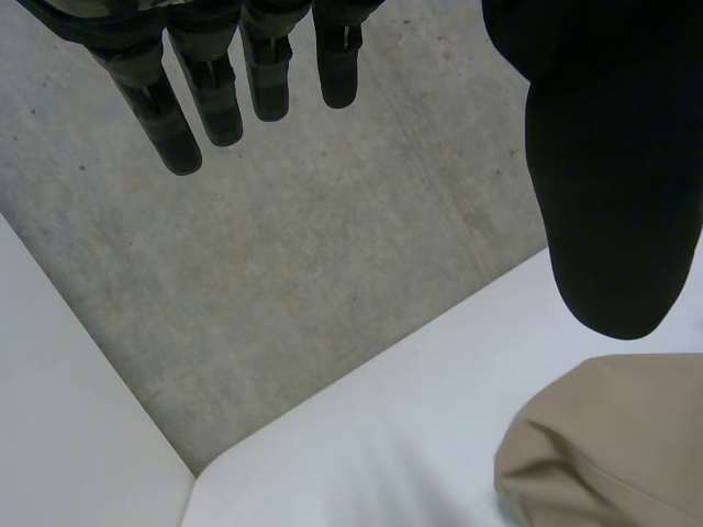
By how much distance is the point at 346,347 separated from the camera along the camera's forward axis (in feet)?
2.277

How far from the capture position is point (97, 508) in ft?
1.470

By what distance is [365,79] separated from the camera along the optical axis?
2.140ft

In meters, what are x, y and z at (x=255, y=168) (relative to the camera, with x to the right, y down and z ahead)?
(-0.144, -0.147, 0.641)

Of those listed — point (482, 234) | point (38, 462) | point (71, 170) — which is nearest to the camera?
point (38, 462)

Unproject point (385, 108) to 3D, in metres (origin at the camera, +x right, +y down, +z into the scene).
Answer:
(0.050, -0.245, 0.662)

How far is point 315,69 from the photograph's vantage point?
63.8 cm

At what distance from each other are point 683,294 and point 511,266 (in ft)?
1.040

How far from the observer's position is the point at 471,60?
2.217 ft

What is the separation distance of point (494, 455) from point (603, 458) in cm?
8.7

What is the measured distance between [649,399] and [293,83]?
577mm

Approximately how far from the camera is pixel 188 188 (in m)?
0.628

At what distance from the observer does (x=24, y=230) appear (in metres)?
0.599

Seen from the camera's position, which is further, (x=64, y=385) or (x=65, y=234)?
(x=65, y=234)

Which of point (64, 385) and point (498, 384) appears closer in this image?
point (498, 384)

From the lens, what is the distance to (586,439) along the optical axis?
31.8 centimetres

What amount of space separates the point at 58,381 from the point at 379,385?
39.8 centimetres
